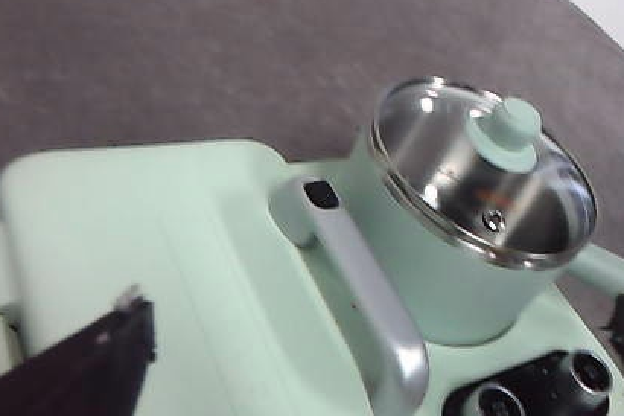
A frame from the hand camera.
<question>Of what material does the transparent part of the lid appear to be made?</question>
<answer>Clear glass</answer>
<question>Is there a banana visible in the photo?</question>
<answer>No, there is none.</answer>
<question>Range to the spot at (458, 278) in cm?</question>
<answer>38.7 cm from the camera.</answer>
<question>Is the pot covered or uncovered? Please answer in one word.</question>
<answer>Covered</answer>
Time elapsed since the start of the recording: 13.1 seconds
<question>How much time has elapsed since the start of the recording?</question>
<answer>The elapsed time is 13.1 seconds.</answer>
